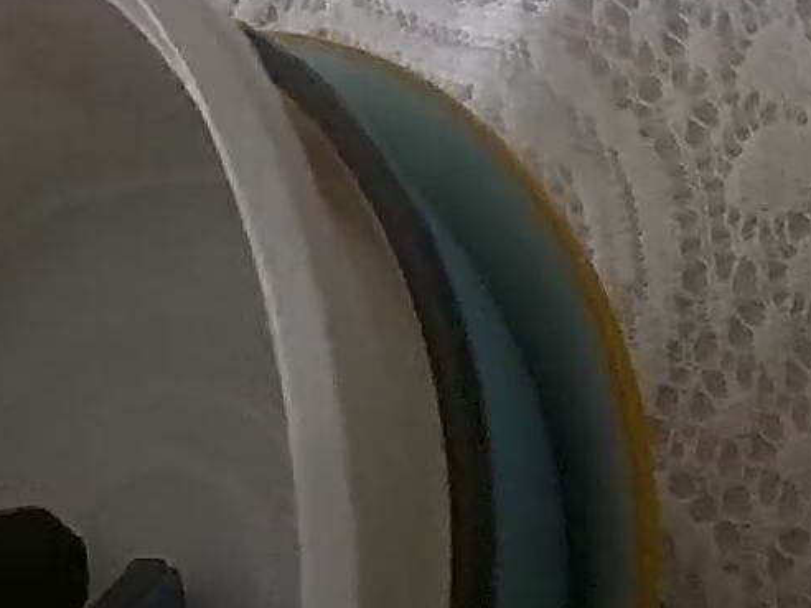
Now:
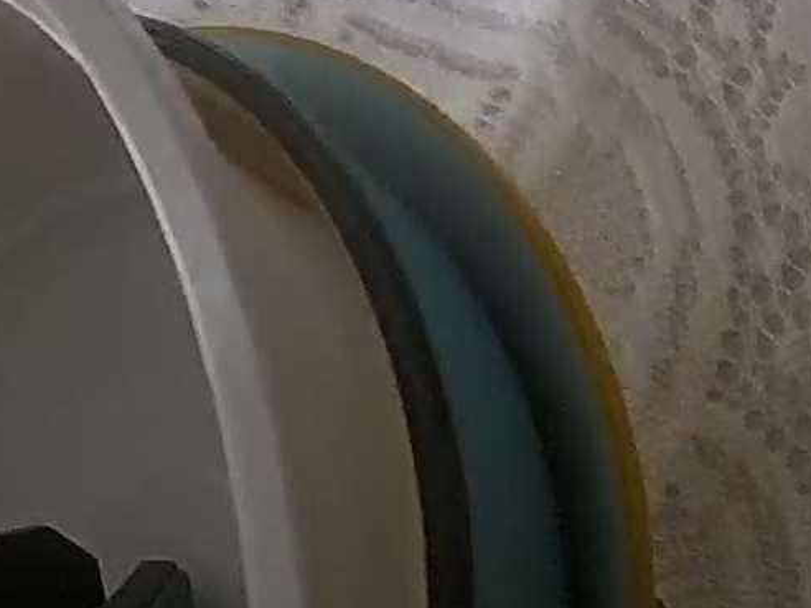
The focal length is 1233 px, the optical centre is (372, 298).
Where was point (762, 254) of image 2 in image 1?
[710, 306]
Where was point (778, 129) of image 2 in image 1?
[740, 171]
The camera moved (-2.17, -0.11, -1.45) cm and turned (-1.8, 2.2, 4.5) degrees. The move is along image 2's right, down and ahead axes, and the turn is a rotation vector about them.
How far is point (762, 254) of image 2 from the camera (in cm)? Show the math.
Match in image 1: (710, 306)
Lens distortion: too large to triangulate
Estimated depth ≈ 20.3 cm
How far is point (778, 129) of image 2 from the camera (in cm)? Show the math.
Match in image 1: (740, 171)
Lens distortion: too large to triangulate
Estimated depth ≈ 20.7 cm
